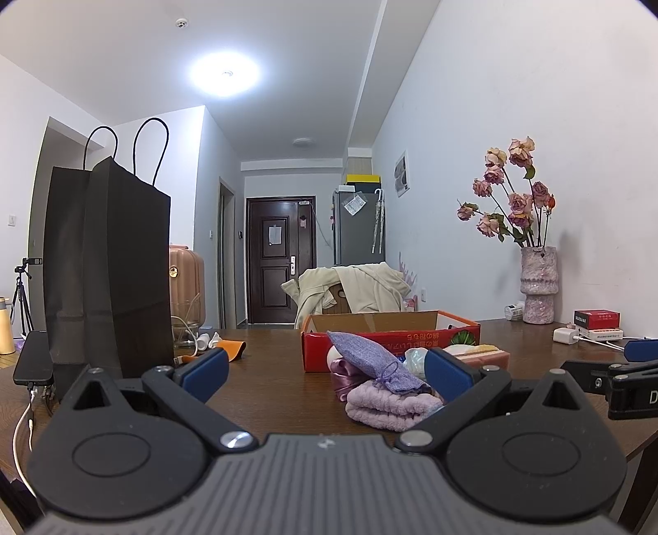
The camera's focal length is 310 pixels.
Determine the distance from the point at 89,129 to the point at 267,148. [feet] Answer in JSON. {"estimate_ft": 8.6}
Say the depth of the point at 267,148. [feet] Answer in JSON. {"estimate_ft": 14.0}
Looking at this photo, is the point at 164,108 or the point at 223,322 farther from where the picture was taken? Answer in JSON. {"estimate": "point at 223,322"}
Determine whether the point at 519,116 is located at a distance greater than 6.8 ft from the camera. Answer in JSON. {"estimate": false}
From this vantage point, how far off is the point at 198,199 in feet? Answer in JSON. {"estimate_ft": 9.7}
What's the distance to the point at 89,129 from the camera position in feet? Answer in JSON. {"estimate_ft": 7.9}
